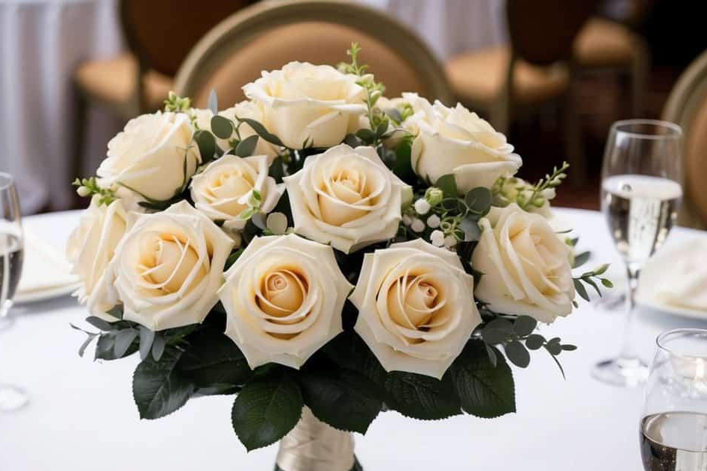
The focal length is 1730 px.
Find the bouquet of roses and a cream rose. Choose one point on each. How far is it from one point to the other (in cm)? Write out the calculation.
Bouquet of roses: pixel (319, 265), depth ≈ 103.3 cm
Cream rose: pixel (284, 299), depth ≈ 103.5 cm
Gap in the image plane ≈ 2.9 cm
Depth gap = 103.5 - 103.3 = 0.2 cm
Distance = sqrt(gap in the image plane^2 + depth gap^2) = sqrt(2.9^2 + 0.2^2) = 2.9 cm
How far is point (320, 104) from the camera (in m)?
1.09
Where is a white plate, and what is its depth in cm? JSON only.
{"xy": [678, 310], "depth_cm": 151.0}
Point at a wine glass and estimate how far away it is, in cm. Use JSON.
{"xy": [637, 216], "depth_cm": 146.3}
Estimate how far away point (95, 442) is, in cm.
131.5
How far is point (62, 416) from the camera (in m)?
1.35
